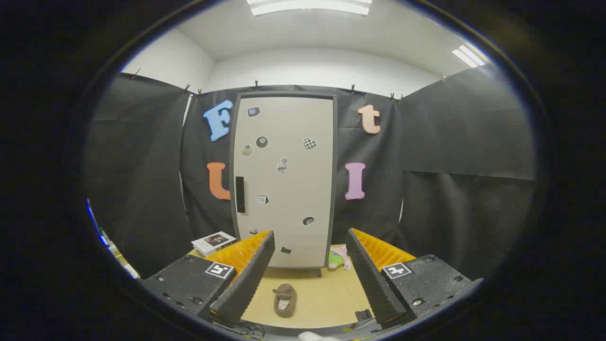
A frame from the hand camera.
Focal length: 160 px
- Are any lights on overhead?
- Yes, the ceiling lights are on.
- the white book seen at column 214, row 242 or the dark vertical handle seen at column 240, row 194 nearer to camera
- the dark vertical handle
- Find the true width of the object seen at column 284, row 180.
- 15.6 inches
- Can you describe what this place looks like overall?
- A pale door-like panel covered with scattered stickers stands in front of the camera, with dark fabric hung around it and large colourful letters on either side. A brown shoe or slipper lies on the light floor, and a gripper with black and yellow jaws reaches in from the bottom. Bright ceiling lights shine above.
